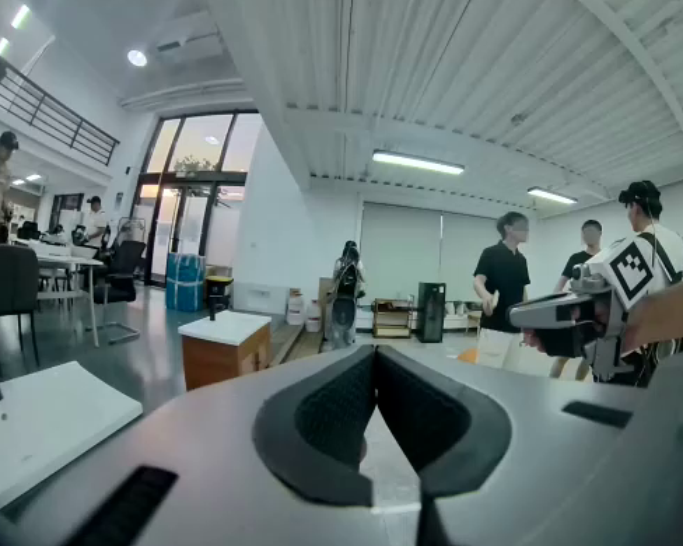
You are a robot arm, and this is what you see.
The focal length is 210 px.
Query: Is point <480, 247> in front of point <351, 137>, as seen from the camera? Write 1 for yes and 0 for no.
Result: 0
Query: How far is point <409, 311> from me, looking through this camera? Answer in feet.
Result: 13.4 feet
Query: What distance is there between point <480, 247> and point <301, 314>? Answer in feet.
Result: 13.5 feet
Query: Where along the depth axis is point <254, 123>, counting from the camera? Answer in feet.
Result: 15.0 feet
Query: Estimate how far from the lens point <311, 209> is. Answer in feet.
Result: 13.6 feet
